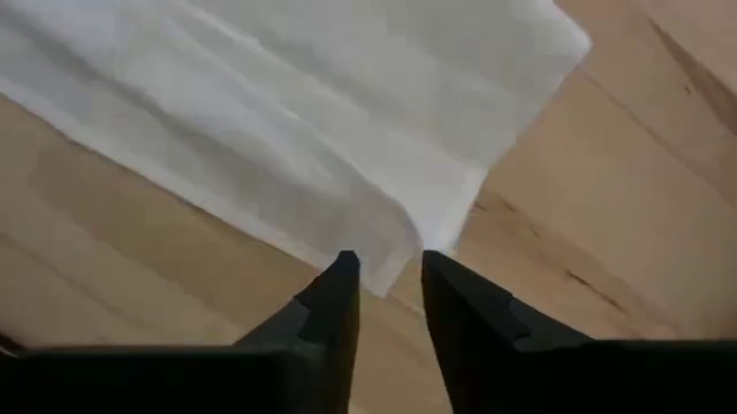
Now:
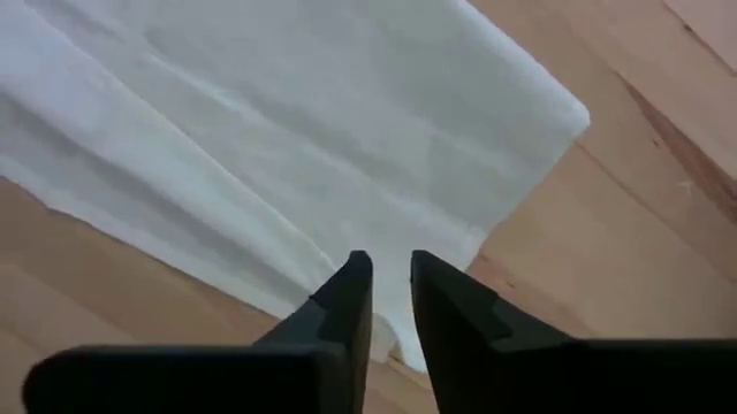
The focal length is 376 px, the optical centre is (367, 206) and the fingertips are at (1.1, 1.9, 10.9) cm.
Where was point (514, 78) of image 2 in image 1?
[520, 11]
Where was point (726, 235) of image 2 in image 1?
out of view
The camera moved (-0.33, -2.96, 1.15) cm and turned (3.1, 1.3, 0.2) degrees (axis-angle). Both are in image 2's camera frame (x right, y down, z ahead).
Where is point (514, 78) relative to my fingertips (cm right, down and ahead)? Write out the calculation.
In image 1: (520, 11)
Lens distortion: small
Corrected for the turn = (520, 11) rotated by (-3.1, -1.3, -0.2) degrees = (506, 37)
Parallax in y = 37 - 78 = -41 px
Pixels from centre = 37 - 206 = -169 px
Depth = (focal length * move down - pixels from centre * move ahead) / parallax = (376 * (-2.96) - (-169) * 1.15) / (-41) = (-1112.96 - (-194.35)) / (-41) = -918.61 / (-41) = 22.4 cm
Right of the camera = (x - centre x) * depth / focal length = (514 - 367) * 22.4 / 376 = 8.8 cm
Down from the camera = (y - centre y) * depth / focal length = (78 - 206) * 22.4 / 376 = -7.6 cm
Offset = (right, down, depth) - fingertips = (8.8, -7.6, 22.4) - (1.1, 1.9, 10.9) = (7.7, -9.5, 11.5) cm
Between the fingers? no
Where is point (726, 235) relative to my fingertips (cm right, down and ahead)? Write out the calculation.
In image 1: out of view, so can't triangulate
Depth by eye ~ 24.6 cm
Right of the camera ~ 23.8 cm
Down from the camera ~ 1.9 cm
Offset = (right, down, depth) - fingertips = (23.8, 1.9, 24.6) - (1.1, 1.9, 10.9) = (22.7, 0.0, 13.7) cm
Between the fingers? no
